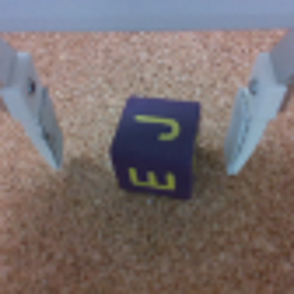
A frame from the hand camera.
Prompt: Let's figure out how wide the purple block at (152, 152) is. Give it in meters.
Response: 0.034 m

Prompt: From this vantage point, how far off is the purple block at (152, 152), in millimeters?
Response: 153 mm

